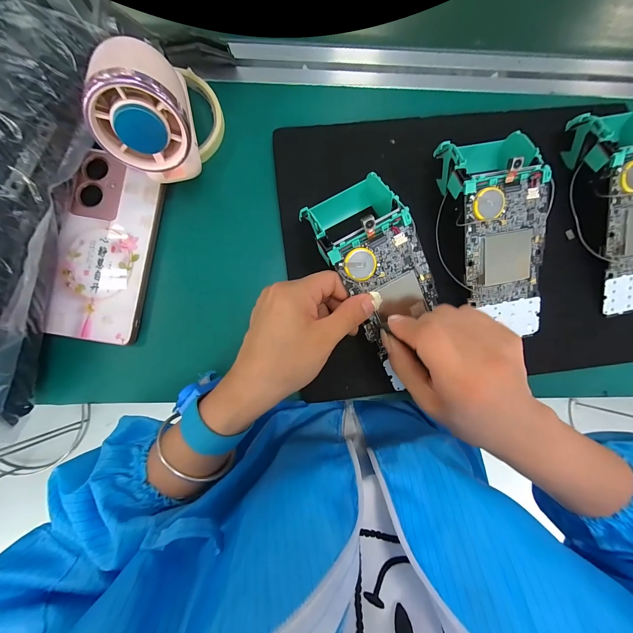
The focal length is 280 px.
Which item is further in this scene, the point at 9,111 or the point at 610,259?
the point at 610,259

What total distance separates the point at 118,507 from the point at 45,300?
17.0 cm

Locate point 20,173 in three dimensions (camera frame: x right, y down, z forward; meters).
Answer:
(-0.206, -0.099, 0.194)

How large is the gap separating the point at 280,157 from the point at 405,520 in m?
0.287

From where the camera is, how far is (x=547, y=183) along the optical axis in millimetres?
214

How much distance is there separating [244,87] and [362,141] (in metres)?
0.125

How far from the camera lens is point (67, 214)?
0.235m

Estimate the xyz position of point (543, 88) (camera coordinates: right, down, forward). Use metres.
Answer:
(0.231, -0.232, 0.284)

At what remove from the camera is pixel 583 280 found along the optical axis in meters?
0.261

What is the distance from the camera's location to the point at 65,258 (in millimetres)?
236

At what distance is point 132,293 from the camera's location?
9.33 inches

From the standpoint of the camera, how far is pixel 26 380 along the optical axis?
21.7cm

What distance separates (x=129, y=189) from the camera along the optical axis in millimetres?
244

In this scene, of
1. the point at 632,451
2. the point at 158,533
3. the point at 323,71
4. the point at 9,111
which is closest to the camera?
the point at 158,533

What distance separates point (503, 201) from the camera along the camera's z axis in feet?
0.701

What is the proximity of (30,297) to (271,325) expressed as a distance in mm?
184

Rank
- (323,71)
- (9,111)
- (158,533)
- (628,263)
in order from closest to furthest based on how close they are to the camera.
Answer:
(158,533)
(9,111)
(628,263)
(323,71)

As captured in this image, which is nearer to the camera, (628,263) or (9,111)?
(9,111)

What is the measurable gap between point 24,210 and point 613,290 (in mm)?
478

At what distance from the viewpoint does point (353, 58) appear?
0.283 meters

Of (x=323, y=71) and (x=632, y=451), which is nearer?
(x=632, y=451)

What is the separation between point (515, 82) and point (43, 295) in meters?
0.481

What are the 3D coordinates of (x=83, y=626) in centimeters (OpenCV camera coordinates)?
(-11.1, 14.7, 13.3)
